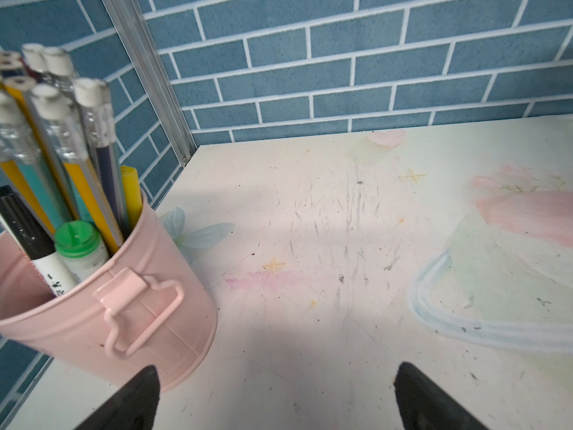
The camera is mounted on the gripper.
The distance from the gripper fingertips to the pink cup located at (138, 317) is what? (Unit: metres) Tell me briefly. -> Distance is 0.080 metres.
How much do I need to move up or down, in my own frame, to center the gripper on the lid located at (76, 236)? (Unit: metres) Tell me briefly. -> Should be 0.040 metres up.
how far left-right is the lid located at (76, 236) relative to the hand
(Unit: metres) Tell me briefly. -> That's 0.084 metres to the left.
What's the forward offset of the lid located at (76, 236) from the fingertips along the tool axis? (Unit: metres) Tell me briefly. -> About 0.026 metres along the axis.
